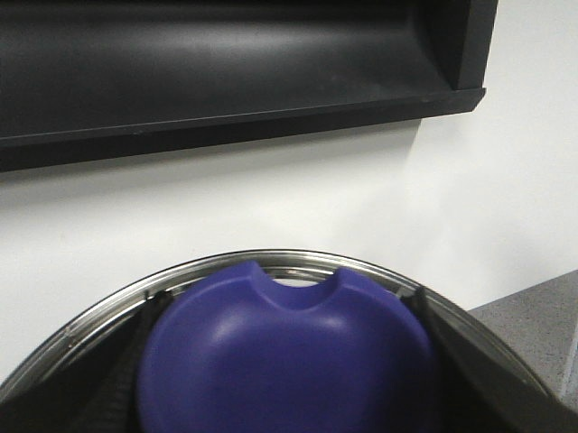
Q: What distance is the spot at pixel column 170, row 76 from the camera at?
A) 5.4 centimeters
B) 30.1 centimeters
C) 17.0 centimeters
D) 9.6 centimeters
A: B)
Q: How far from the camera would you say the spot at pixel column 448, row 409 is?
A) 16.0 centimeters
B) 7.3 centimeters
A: B)
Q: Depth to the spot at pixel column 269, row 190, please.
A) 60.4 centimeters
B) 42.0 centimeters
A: B)
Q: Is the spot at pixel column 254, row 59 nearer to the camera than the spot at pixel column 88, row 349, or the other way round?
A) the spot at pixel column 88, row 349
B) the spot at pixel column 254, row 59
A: A)
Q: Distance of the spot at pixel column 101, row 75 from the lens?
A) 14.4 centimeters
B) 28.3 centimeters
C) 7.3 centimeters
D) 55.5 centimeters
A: B)
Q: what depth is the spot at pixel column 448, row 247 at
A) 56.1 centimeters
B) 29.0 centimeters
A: A)
